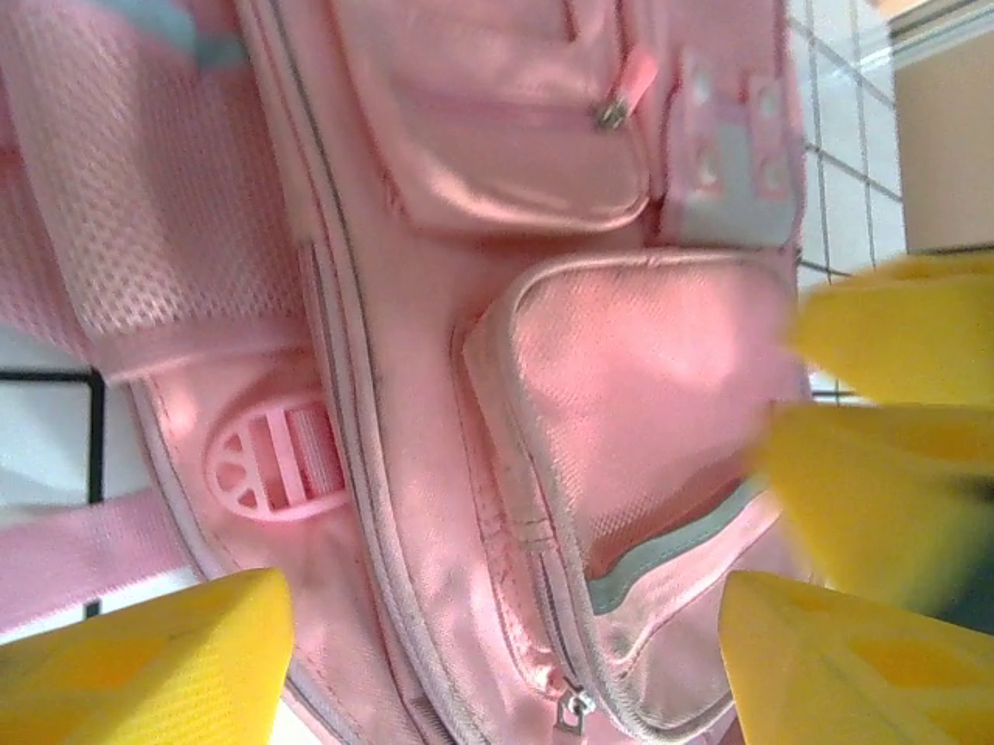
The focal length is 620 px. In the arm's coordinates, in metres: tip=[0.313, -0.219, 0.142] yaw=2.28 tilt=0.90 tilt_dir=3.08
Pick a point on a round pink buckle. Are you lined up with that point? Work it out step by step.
Round pink buckle: at (272, 466)
Going straight down, the gripper lands at: (275, 539)
Error right in the image ≈ -0.002 m
Error up in the image ≈ 0.019 m
Image right, in the arm's axes = (cos(yaw), sin(yaw)) = (cos(2.28), sin(2.28)) = (-0.651, 0.759)
Image up, in the arm's axes = (-sin(yaw), cos(yaw)) = (-0.759, -0.651)
Move = error right · image right + error up · image up = -0.002 · (-0.651, 0.759) + 0.019 · (-0.759, -0.651) = (-0.013, -0.014) m
New position = tip + move = (0.313, -0.219) + (-0.013, -0.014) = (0.300, -0.233) m
Length of the move = √((-0.013)² + (-0.014)²) = 0.019 m
Lined up (within 0.02 m)? 0.019 < 0.02, so yes
